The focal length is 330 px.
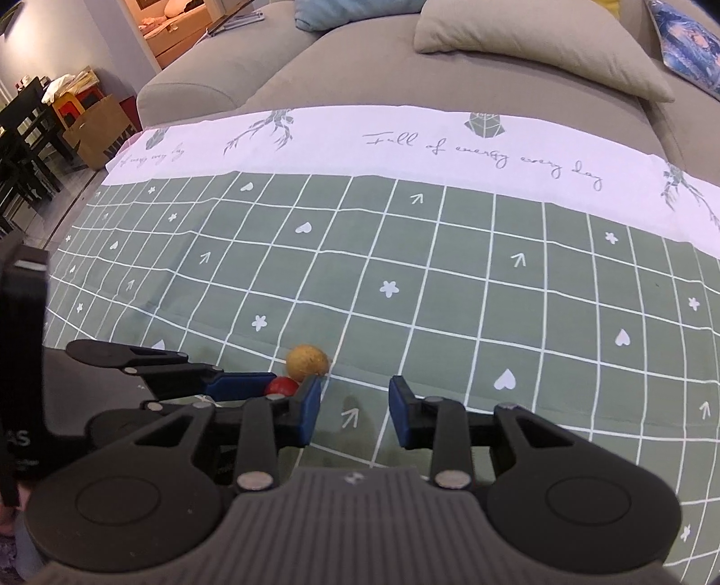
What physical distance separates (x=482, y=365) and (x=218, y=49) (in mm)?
797

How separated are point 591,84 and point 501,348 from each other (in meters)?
0.489

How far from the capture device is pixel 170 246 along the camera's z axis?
1.091 feet

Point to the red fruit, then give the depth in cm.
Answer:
(282, 385), 21.3 cm

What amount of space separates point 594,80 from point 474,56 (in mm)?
204

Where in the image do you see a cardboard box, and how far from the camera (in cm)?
(97, 130), 120.4 cm

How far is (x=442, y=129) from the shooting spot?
1.128 ft

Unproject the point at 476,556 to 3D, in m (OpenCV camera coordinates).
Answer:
(0.017, 0.036, 0.036)

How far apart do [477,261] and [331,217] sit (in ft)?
0.451

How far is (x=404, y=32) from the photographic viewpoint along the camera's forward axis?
20.04 inches

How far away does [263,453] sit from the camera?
0.067 meters

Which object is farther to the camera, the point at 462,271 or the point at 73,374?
the point at 462,271

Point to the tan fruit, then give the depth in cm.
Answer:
[307,359], 21.9 cm

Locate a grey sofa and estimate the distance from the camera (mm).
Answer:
[360,59], 477 mm

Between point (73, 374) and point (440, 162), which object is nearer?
point (73, 374)

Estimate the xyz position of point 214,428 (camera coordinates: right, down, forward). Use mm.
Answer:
(-40, 35, 84)

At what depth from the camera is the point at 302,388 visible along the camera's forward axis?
123 millimetres

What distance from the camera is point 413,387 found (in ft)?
0.713

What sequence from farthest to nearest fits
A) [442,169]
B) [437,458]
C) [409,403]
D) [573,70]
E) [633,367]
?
[573,70] → [442,169] → [633,367] → [409,403] → [437,458]

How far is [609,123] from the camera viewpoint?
1.035 feet

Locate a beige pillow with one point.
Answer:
(532, 49)

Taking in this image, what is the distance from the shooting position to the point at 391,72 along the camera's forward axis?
0.432 metres
